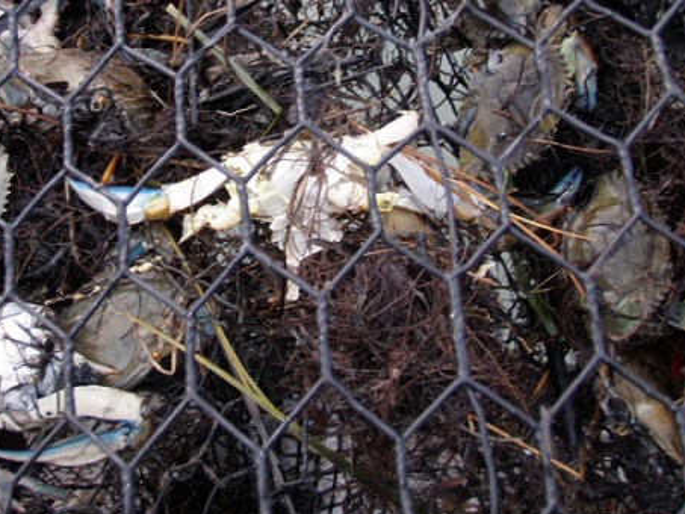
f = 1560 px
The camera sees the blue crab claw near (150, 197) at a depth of 603 mm.
